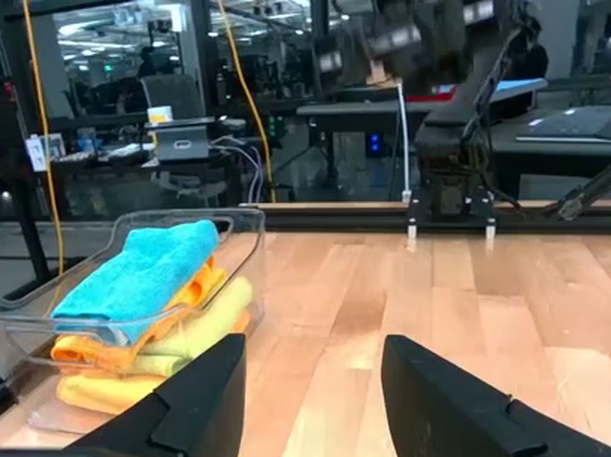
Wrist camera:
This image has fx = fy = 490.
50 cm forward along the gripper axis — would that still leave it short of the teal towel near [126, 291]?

No

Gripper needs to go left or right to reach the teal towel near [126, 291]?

Left

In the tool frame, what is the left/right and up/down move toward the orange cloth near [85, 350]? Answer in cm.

15.4 cm left / 12.4 cm down

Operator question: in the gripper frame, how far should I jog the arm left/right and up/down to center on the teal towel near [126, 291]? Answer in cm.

12.9 cm left / 8.9 cm down

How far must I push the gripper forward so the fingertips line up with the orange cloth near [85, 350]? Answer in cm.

About 22.8 cm

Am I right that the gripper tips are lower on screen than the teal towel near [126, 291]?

Yes

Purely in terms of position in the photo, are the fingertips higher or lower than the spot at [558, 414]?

Higher

